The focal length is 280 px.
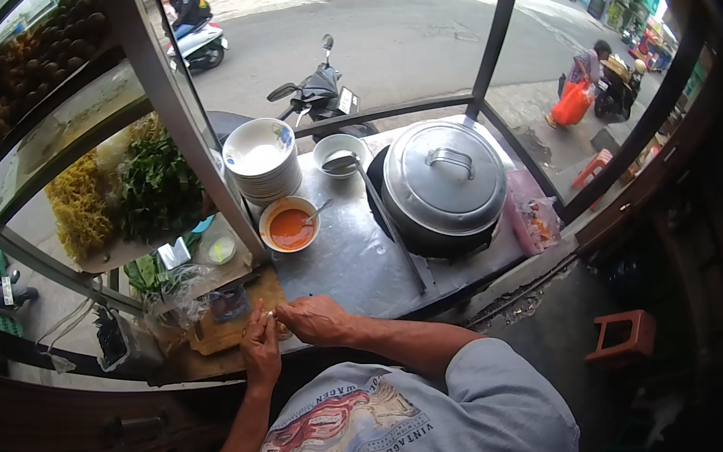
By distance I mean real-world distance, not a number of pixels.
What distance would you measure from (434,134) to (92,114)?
0.753 meters

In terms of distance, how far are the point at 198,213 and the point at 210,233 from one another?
0.985ft

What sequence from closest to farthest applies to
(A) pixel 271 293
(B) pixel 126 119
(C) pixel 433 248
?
(B) pixel 126 119, (A) pixel 271 293, (C) pixel 433 248

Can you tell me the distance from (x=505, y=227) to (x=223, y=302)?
0.788 m

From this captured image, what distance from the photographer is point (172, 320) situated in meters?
0.563

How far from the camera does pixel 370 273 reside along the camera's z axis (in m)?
0.693

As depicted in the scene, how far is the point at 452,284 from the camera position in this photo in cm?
69.6

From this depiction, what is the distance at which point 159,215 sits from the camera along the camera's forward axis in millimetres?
376

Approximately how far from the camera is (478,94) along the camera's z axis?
0.837m

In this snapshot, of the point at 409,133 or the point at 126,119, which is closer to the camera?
the point at 126,119

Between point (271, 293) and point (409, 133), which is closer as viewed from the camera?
point (271, 293)

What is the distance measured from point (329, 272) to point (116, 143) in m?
0.566

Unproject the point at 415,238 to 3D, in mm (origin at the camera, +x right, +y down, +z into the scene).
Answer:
(139, 33, 727)

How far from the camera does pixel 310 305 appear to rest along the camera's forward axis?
464 mm

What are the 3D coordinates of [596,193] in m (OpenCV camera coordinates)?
(0.622, -0.075, 0.549)

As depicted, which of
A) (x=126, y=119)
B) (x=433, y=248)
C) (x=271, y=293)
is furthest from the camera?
(x=433, y=248)

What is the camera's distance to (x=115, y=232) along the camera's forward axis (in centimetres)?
38.0

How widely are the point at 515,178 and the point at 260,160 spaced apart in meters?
0.724

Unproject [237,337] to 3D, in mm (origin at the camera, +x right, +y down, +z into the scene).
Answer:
(-282, 265, 579)

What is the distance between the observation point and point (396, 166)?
718 millimetres

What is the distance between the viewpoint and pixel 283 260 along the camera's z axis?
718mm

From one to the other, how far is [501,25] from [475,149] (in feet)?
1.363
